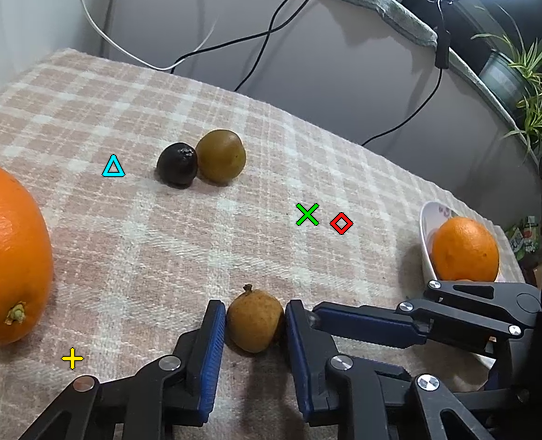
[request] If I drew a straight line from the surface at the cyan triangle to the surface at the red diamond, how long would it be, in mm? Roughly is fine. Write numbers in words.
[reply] one hundred sixty-eight millimetres
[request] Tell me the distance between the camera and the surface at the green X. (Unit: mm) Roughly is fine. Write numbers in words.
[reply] two hundred seven millimetres
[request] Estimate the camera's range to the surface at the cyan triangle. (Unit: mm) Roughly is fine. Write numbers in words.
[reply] one hundred fifty-five millimetres
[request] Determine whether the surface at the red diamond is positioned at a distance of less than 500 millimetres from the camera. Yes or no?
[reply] yes
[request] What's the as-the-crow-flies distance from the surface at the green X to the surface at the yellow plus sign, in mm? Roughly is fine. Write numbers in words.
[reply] one hundred seventy-two millimetres
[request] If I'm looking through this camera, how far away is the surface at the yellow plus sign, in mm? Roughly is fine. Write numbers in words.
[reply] eighty-five millimetres
